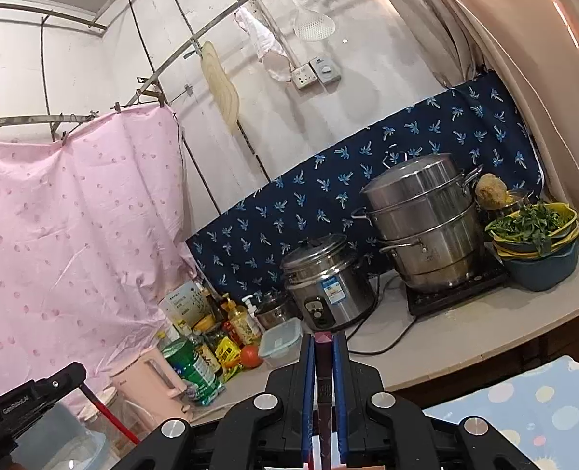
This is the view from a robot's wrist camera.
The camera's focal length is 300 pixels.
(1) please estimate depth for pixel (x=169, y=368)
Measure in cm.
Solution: 70.1
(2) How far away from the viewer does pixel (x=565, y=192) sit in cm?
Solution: 68.3
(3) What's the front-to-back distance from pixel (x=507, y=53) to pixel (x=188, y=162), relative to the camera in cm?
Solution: 72.7
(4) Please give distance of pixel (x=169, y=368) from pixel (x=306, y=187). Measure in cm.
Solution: 76.0
